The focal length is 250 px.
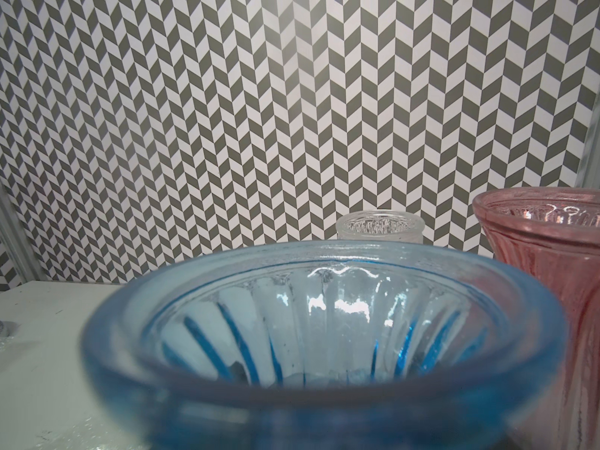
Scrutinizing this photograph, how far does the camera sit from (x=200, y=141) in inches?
18.33

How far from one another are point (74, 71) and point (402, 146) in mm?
595

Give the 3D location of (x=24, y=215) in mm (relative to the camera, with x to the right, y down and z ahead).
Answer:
(-643, -20, 607)

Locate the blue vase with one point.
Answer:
[210, 401]

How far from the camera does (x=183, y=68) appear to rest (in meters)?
0.434

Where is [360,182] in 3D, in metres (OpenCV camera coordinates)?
(0.105, -0.066, 0.428)

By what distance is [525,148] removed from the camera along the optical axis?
0.366 metres

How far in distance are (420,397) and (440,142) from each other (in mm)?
413

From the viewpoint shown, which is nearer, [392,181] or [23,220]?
[392,181]

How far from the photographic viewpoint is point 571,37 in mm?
327

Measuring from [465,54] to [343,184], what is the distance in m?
0.240

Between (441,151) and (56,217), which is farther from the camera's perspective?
(56,217)

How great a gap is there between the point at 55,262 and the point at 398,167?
2.656 ft

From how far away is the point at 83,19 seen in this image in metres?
0.447

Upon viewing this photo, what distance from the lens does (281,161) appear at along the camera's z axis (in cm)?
44.6

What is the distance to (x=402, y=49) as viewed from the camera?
0.366m

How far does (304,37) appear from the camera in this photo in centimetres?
38.4
